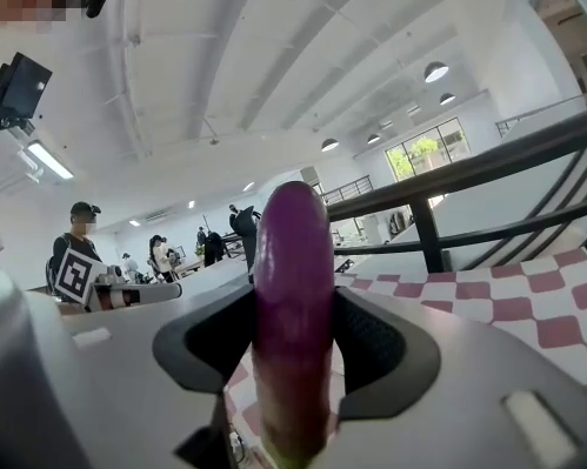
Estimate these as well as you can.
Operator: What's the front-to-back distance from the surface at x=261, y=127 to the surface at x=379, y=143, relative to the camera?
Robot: about 0.83 m
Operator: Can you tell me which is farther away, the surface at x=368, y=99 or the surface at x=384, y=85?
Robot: the surface at x=368, y=99
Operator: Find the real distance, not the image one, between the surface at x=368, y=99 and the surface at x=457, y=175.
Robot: about 5.92 m
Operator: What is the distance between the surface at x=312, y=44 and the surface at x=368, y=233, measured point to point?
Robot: about 7.40 m
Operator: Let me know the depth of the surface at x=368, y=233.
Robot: about 7.90 m
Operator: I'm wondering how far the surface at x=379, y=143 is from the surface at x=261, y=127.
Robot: about 4.25 m
